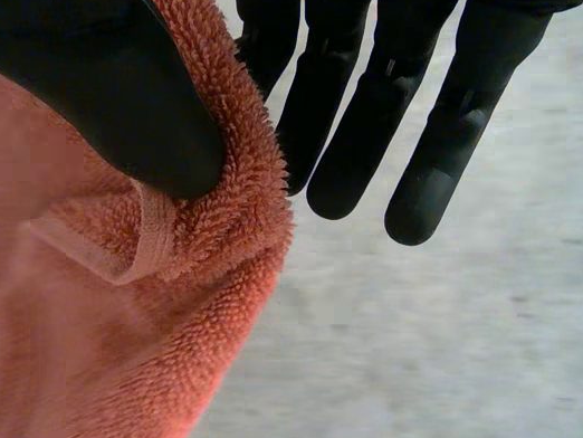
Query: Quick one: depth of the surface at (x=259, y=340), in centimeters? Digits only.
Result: 56.0
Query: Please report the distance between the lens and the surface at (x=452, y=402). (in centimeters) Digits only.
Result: 58.1
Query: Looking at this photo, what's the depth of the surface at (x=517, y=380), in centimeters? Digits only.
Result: 60.1
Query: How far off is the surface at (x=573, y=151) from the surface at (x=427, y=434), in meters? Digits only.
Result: 0.480
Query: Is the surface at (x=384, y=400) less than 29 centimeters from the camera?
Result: No.
